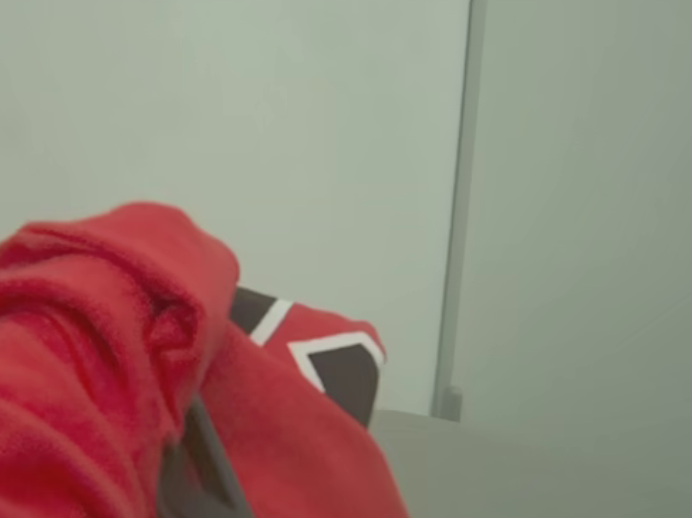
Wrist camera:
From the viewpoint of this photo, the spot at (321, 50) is 97.0 centimetres away.
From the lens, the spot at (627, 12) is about 118.2 centimetres away.
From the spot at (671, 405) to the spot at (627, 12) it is 57.1 centimetres.
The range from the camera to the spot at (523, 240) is 132.5 centimetres.
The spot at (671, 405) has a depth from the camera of 112.1 centimetres.
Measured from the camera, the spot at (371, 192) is 115.8 centimetres away.
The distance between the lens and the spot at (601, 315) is 119.7 centimetres.
